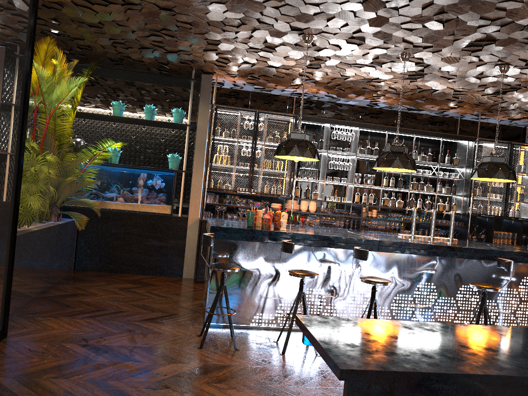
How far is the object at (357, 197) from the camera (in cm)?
879.4
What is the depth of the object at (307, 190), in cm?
860.9
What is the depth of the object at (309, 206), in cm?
851.0
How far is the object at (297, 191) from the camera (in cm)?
861.0
